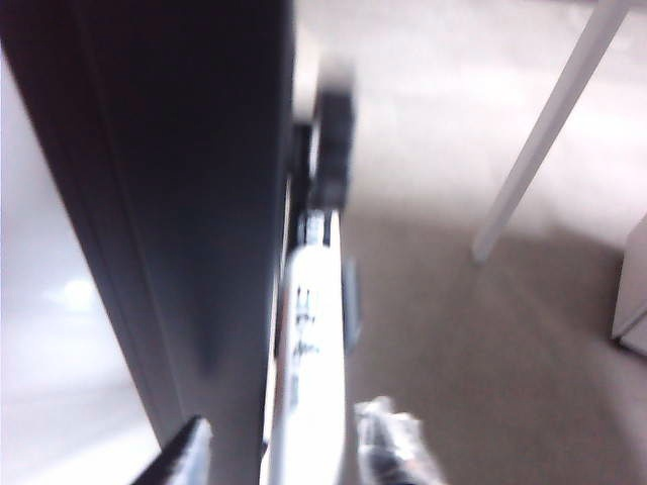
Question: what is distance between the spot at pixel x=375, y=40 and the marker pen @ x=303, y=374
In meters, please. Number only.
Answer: 2.19

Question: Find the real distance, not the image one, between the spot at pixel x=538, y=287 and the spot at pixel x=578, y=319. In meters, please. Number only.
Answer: 0.12

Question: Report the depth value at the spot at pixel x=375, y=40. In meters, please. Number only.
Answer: 2.07

